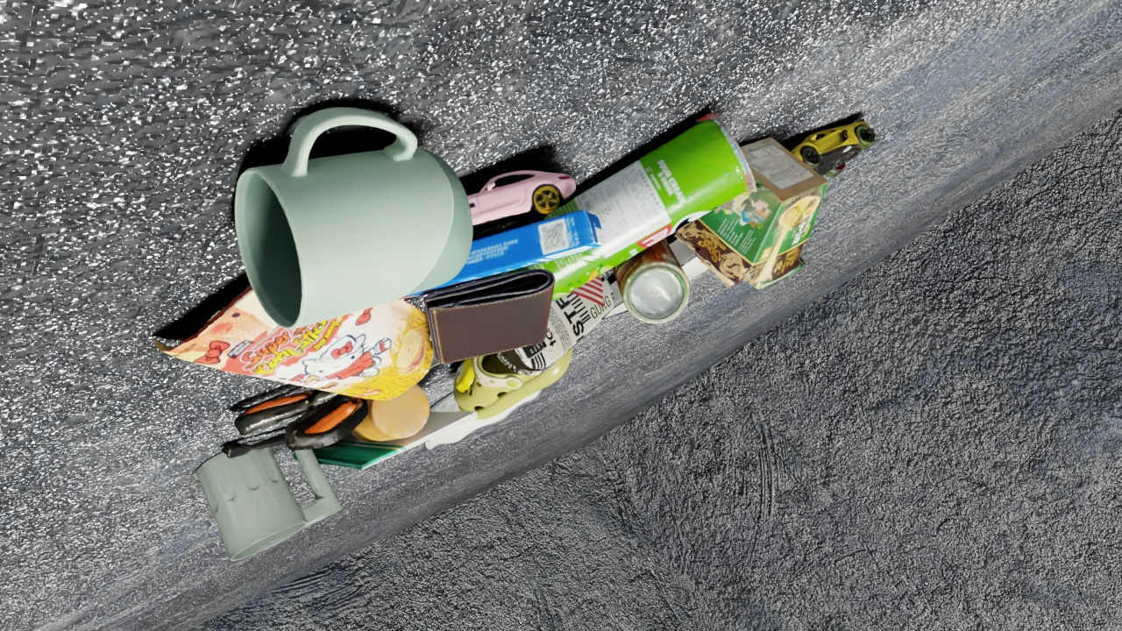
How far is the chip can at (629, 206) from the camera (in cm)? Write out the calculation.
Opposite edges: (533, 266), (741, 150)
Actual size parallel to the image plane: about 19.8 cm
Size in pixels = sqrt((741 - 533)^2 + (266 - 150)^2) = 238 px
Focal length: about 800 px
Depth = focal length * actual size / size in pixels = 800 * 19.8 / 238 = 66.6 cm
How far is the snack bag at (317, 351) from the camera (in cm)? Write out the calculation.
Opposite edges: (154, 340), (434, 360)
Actual size parallel to the image plane: about 20.9 cm
Size in pixels = sqrt((434 - 154)^2 + (360 - 340)^2) = 281 px
Depth = focal length * actual size / size in pixels = 800 * 20.9 / 281 = 59.5 cm
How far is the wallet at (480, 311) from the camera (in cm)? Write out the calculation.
Opposite edges: (428, 326), (552, 299)
Actual size parallel to the image plane: about 9.8 cm
Size in pixels = sqrt((552 - 428)^2 + (326 - 299)^2) = 127 px
Depth = focal length * actual size / size in pixels = 800 * 9.8 / 127 = 61.7 cm
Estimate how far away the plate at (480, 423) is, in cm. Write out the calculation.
Opposite edges: (426, 449), (541, 391)
Actual size parallel to the image plane: about 19.5 cm
Size in pixels = sqrt((541 - 426)^2 + (449 - 391)^2) = 129 px
Depth = focal length * actual size / size in pixels = 800 * 19.5 / 129 = 120.9 cm
